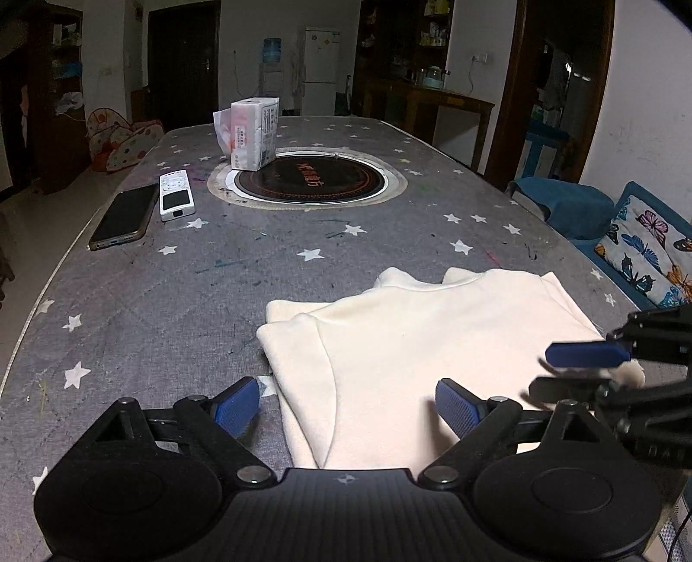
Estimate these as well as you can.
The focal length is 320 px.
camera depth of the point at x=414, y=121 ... 197.0 cm
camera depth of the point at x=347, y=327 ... 20.4 cm
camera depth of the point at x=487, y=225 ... 39.7 cm
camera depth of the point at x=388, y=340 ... 20.0 cm
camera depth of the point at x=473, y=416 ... 10.3 cm
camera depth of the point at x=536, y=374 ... 18.9 cm
